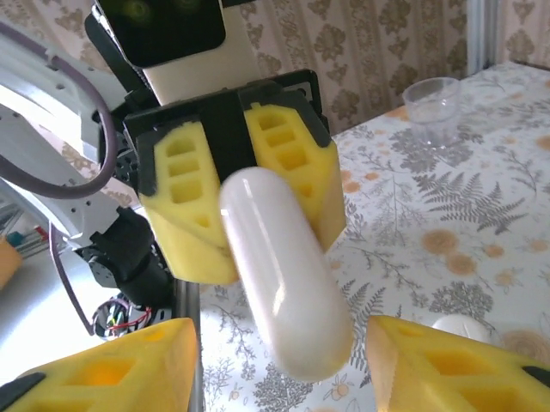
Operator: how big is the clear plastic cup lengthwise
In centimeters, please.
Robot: about 11.0 centimeters
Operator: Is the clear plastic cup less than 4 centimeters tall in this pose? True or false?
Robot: false
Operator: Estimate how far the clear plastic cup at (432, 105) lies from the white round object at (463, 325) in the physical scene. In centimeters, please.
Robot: about 33.0 centimeters
